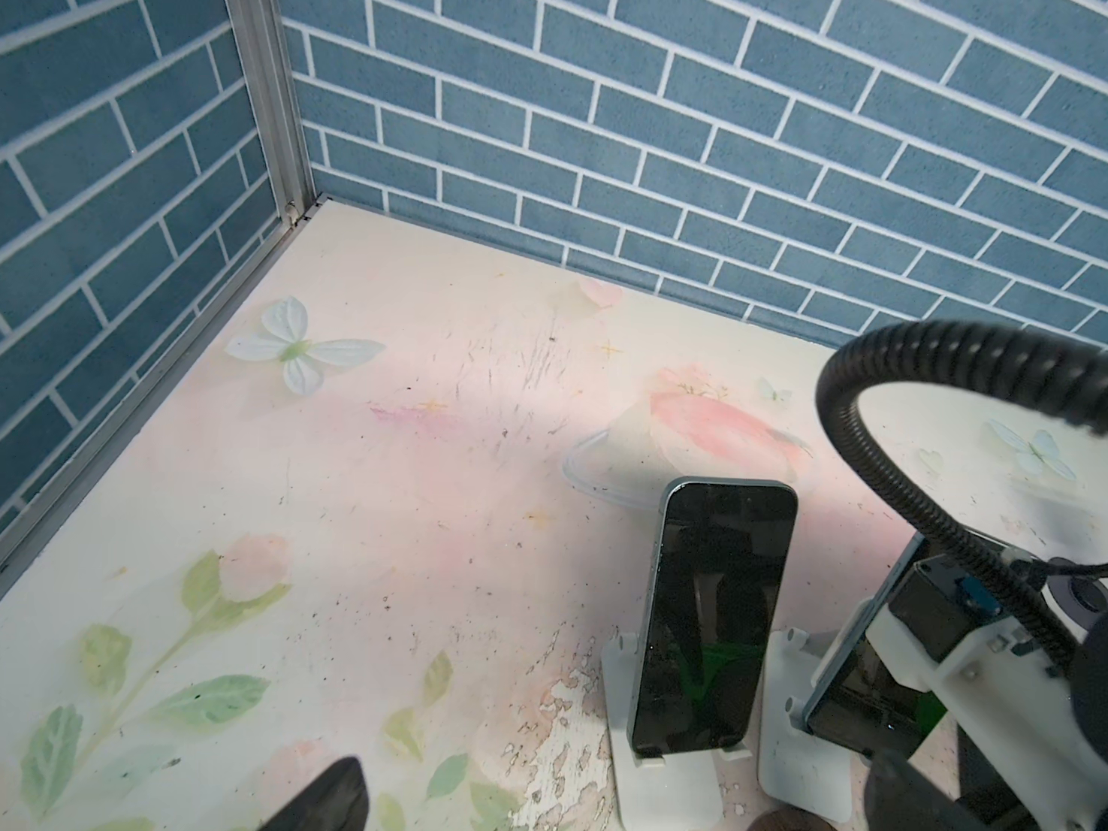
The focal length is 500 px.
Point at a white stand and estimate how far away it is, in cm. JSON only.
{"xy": [668, 790], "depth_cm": 31.3}
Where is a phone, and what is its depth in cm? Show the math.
Position in the image: (723, 543)
Edge pixels: (690, 751), (733, 480)
Size in the image = sqrt((733 - 690)^2 + (751 - 480)^2) = 274 px
Actual size: about 14.5 cm
Depth = focal length * actual size / size in the image = 500 * 14.5 / 274 = 26.5 cm
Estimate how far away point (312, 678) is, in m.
0.31
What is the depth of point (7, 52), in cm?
29.7
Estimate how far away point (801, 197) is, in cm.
56.9
